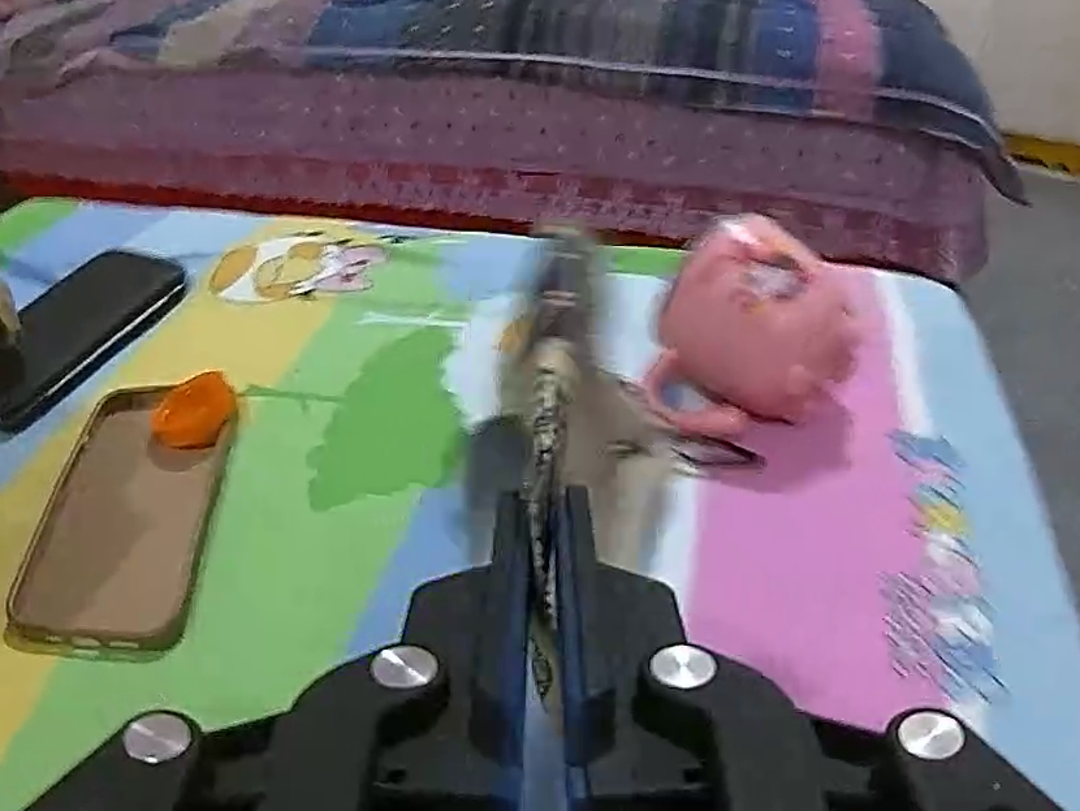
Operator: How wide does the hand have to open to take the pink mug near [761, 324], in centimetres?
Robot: approx. 7.7 centimetres
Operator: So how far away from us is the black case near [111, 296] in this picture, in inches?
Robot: approx. 16.4 inches
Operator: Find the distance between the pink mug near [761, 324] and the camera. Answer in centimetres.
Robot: approx. 31.6 centimetres
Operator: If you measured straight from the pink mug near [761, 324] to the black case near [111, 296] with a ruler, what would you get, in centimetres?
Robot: approx. 35.1 centimetres
